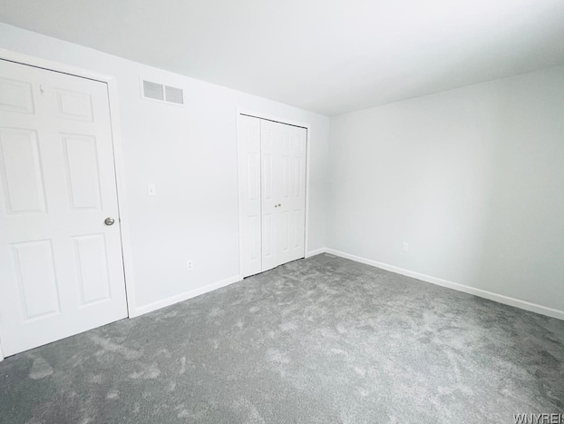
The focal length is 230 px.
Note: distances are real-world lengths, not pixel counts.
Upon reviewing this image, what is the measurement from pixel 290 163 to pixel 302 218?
931 millimetres

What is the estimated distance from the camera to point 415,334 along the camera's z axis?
2.08 meters

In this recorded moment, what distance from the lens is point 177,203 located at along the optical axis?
8.28 feet

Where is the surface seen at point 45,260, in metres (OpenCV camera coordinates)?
(-1.90, 0.39, 1.89)

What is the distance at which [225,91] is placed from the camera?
2.76 metres

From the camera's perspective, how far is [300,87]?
274 cm

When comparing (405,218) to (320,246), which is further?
(320,246)

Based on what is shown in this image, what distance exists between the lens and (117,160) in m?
2.13

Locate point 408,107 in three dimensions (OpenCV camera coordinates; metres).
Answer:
(1.70, -1.40, 3.16)

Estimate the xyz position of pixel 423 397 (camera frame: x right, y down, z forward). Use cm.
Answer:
(90, 117, 148)

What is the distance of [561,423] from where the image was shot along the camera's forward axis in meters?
1.32

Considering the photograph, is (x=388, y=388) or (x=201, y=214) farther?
(x=201, y=214)

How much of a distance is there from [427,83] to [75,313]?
4.15 meters

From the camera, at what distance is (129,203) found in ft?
7.30

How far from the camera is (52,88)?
1829 millimetres

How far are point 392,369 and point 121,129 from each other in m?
2.97

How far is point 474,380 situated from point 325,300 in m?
1.36

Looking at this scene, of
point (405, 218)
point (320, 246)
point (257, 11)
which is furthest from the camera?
point (320, 246)

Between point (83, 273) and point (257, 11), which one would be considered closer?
point (257, 11)

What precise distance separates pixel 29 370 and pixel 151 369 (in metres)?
0.86

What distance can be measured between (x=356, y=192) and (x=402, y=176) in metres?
0.74

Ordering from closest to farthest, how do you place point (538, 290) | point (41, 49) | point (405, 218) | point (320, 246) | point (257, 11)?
point (257, 11), point (41, 49), point (538, 290), point (405, 218), point (320, 246)

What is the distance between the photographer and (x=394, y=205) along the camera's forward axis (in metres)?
3.42
